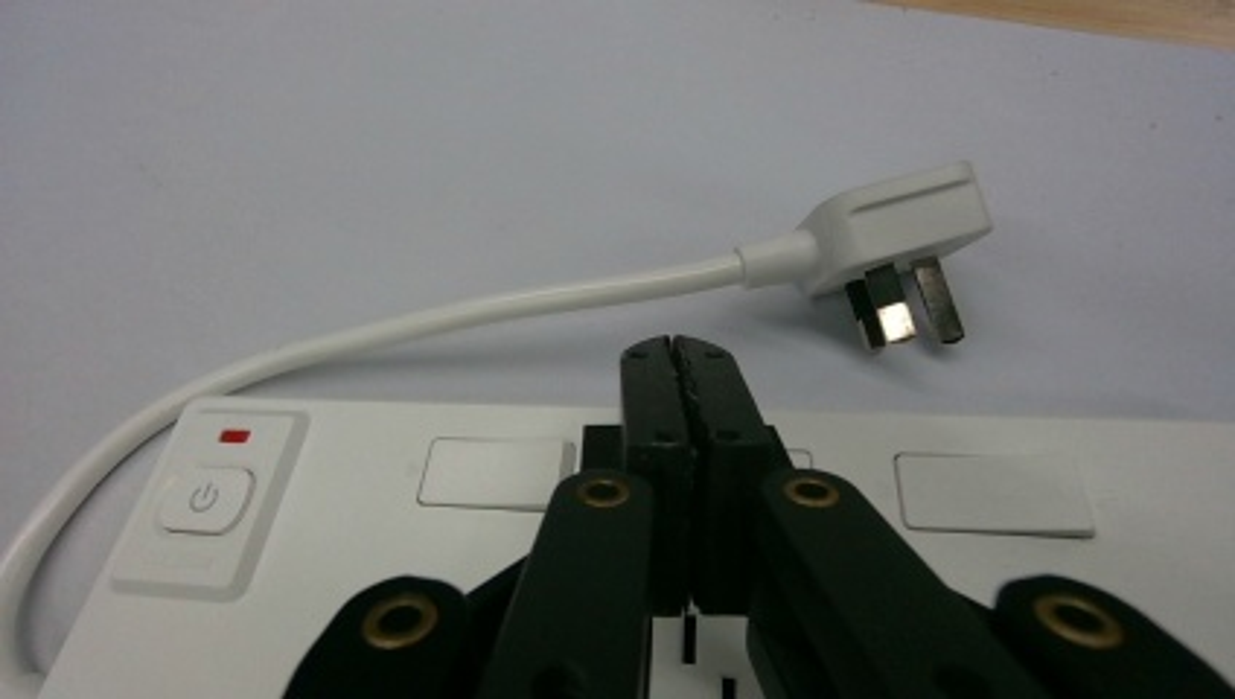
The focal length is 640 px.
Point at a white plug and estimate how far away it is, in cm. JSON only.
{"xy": [881, 231], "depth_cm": 13.2}
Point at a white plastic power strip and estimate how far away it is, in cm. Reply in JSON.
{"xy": [316, 499], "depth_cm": 12.3}
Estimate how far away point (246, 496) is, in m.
0.123
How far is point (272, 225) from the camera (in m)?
0.205
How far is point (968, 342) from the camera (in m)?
0.151
